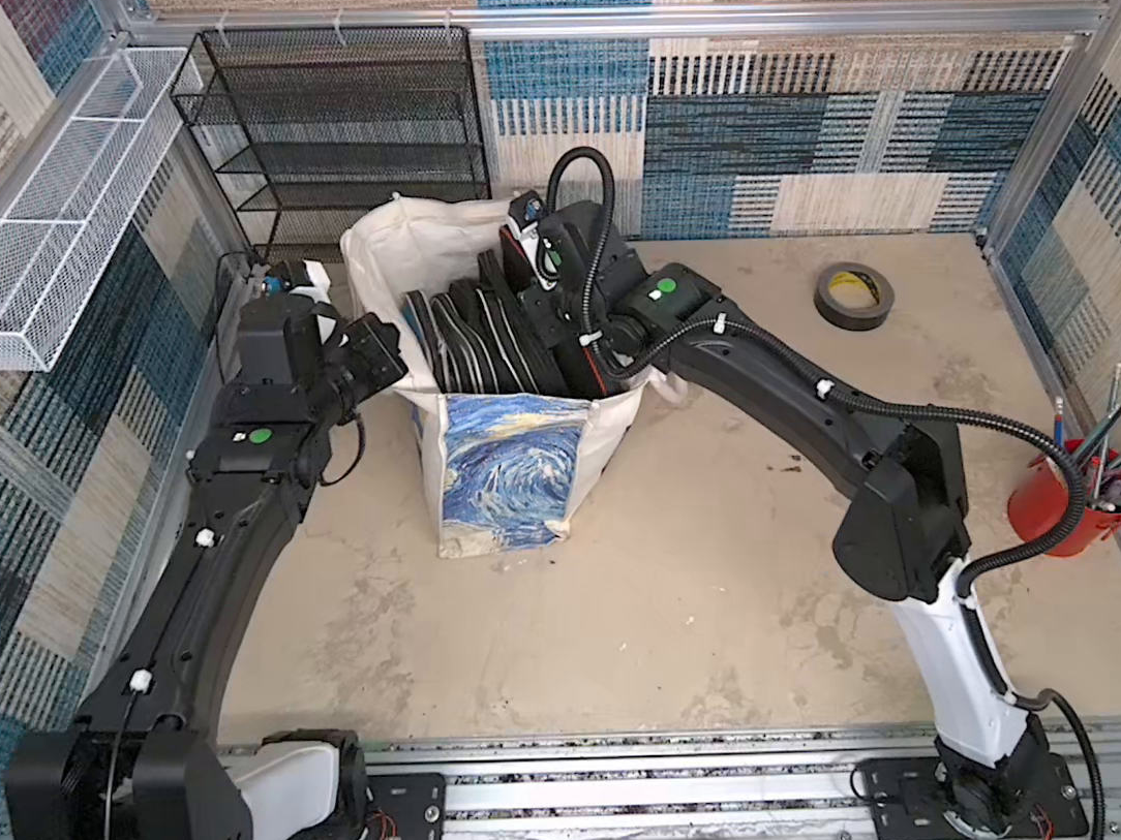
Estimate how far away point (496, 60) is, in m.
1.024
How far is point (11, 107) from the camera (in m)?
0.779
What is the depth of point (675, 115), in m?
1.099
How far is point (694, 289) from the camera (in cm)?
65.0
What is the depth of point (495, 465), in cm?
80.8
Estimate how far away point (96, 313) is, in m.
0.906
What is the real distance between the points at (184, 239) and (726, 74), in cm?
79.3
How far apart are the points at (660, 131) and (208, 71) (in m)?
0.585
